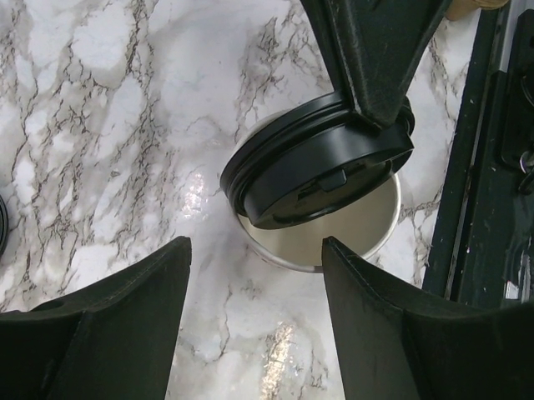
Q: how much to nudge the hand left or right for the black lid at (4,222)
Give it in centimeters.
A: 18.0 centimeters to the left.
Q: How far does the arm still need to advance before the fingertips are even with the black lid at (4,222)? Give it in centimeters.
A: Roughly 5.4 centimeters.
